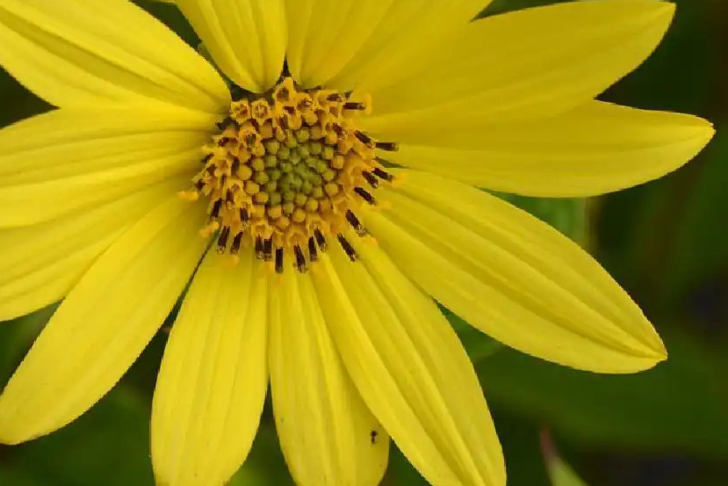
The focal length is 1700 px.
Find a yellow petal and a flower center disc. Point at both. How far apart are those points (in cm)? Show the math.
Yellow petal: pixel (53, 163), depth ≈ 13.0 cm
Flower center disc: pixel (289, 174), depth ≈ 14.9 cm
Difference across the image ≈ 1.8 cm
Depth difference = 14.9 - 13.0 = 1.9 cm
Straight-line distance = √(difference across the image² + depth difference²) = √(1.8² + 1.9²) = 2.6 cm
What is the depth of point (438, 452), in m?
0.138
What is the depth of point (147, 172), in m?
0.138
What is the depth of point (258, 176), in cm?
14.8
